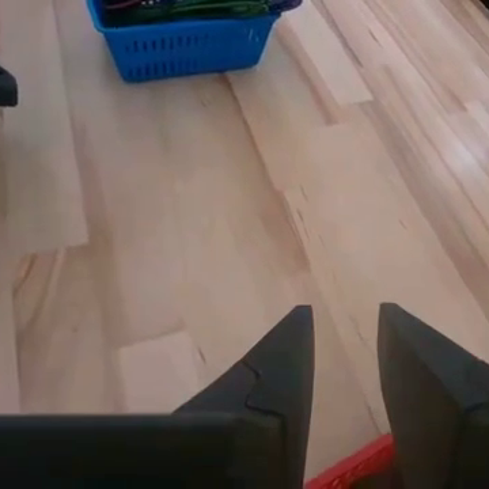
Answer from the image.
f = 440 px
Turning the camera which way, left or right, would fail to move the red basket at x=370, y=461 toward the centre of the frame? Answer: left
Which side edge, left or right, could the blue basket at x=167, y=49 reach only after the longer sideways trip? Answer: right
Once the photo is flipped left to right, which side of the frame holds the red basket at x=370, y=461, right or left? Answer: left
